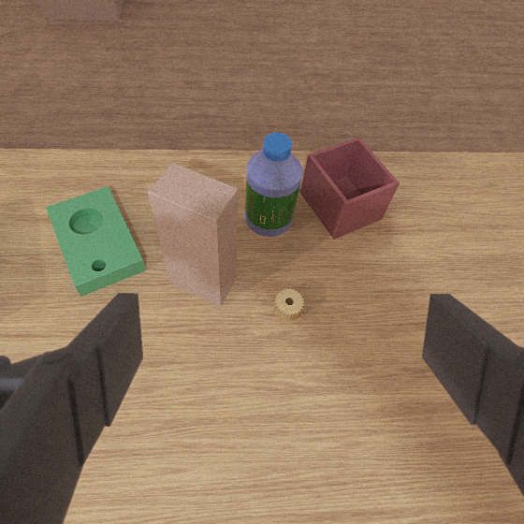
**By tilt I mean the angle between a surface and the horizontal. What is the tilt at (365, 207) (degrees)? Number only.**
90

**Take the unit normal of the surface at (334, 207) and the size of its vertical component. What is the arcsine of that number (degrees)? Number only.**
0

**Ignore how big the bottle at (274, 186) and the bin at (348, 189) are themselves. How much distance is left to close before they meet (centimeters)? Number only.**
3

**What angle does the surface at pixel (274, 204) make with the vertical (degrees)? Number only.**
0

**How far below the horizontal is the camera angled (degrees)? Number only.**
58

